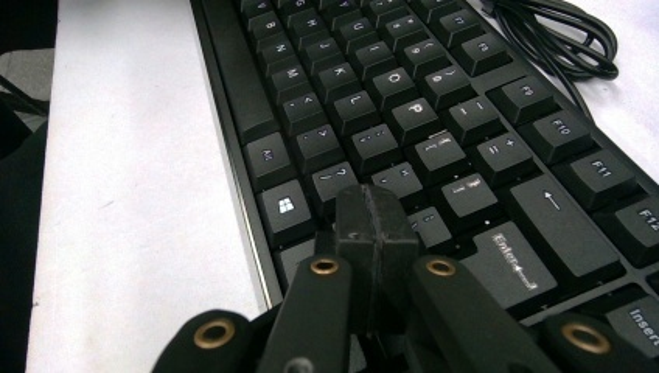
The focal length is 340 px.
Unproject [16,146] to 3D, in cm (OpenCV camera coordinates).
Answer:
(-35.0, -4.4, 37.5)

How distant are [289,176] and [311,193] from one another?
0.010m

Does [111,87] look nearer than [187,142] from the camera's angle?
No

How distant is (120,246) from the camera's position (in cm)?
14.2

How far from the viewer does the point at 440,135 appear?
122mm

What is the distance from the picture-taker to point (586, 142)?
0.114 metres

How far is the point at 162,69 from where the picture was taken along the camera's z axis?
193 millimetres

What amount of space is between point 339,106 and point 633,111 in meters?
0.125

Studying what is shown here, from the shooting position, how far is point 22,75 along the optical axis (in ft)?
4.151

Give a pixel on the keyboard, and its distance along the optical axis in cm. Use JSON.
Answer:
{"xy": [404, 109], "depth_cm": 13.1}

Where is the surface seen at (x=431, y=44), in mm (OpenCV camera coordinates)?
(44, -61, 145)

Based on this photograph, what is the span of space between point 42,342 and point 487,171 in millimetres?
174

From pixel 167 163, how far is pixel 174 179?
1.1 cm

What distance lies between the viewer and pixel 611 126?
0.139 m

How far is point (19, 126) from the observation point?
1.247ft

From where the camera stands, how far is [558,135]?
4.54 inches

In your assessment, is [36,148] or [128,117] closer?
[128,117]

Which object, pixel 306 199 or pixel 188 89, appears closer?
pixel 306 199
